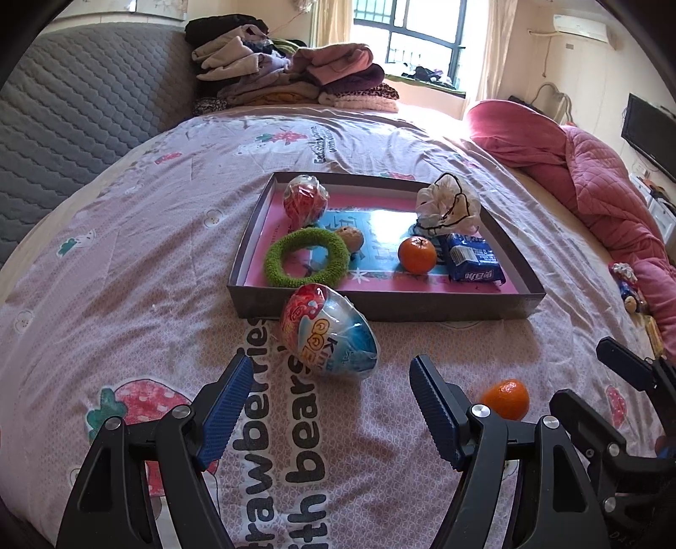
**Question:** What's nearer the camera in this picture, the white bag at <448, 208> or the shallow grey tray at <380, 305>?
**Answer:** Going with the shallow grey tray.

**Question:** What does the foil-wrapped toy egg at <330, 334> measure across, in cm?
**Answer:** 4.6 centimeters or so.

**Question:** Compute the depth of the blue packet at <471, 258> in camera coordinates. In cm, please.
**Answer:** I'd say 23.8 centimeters.

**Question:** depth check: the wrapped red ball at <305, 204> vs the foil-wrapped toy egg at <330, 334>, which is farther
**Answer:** The wrapped red ball is further.

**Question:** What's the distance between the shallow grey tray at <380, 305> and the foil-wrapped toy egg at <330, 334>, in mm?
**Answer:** approx 68 millimeters

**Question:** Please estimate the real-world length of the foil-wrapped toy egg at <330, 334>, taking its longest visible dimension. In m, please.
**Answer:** 0.066 meters end to end.

